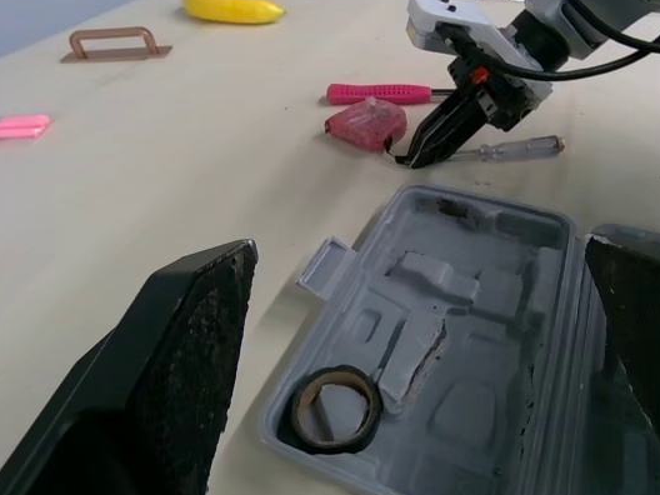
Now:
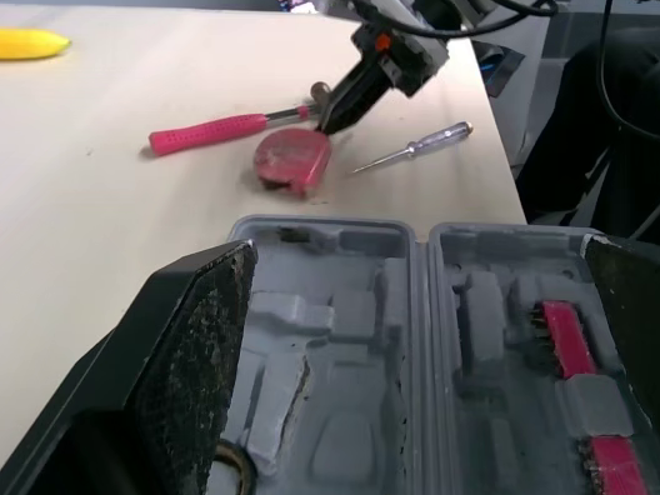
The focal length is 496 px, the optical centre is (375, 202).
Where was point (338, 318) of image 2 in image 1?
[481, 293]
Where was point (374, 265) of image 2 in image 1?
[527, 252]
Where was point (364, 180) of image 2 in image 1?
[531, 169]
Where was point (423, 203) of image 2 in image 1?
[590, 201]
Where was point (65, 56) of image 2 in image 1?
[279, 24]
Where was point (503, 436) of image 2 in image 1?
[635, 452]
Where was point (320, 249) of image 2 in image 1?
[476, 226]
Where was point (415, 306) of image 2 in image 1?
[563, 299]
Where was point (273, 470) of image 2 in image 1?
[397, 410]
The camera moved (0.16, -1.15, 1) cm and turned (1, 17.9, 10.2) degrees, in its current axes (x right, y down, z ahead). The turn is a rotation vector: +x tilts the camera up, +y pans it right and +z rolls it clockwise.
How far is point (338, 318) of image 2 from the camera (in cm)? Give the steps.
In image 1: (481, 293)
Lens distortion: small
With the camera's turn undone = (481, 293) rotated by (-1, -17.9, -10.2) degrees = (340, 294)
Disparity in y = 294 - 318 = -24 px
Pixels from centre = 294 - 202 = 92 px
Depth = (focal length * move down - pixels from centre * move ahead) / disparity = (496 * (-1.15) - 92 * 1) / (-24) = (-570.4 - 92) / (-24) = -662.4 / (-24) = 27.6 cm
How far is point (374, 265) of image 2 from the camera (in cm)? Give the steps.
In image 1: (527, 252)
Lens distortion: small
With the camera's turn undone = (527, 252) rotated by (-1, -17.9, -10.2) degrees = (375, 245)
Disparity in y = 245 - 265 = -20 px
Pixels from centre = 245 - 202 = 43 px
Depth = (focal length * move down - pixels from centre * move ahead) / disparity = (496 * (-1.15) - 43 * 1) / (-20) = (-570.4 - 43) / (-20) = -613.4 / (-20) = 30.7 cm
